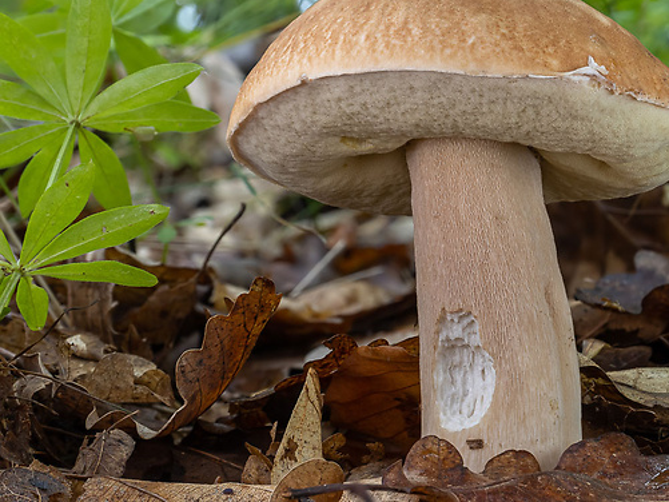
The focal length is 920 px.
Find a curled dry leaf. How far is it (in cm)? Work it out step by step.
Location: (211, 359)
Endpoints: (139, 434), (275, 291)
Apparent size = √((275 − 139)² + (434 − 291)²) = 197 px
Real size ≈ 5.0 cm
Distance from the camera = focal length × real size / apparent size = 920 × 5.0 / 197 = 23.4 cm
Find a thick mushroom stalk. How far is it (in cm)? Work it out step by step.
Location: (490, 305)
Endpoints: (464, 139), (514, 446)
Apparent size = √((514 − 464)² + (446 − 139)²) = 311 px
Real size ≈ 7.6 cm
Distance from the camera = focal length × real size / apparent size = 920 × 7.6 / 311 = 22.5 cm
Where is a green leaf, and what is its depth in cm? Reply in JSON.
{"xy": [87, 40], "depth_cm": 24.5}
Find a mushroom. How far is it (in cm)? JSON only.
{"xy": [472, 166], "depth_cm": 23.1}
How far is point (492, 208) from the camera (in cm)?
23.0
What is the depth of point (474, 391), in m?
0.22
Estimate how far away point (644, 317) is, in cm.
28.6
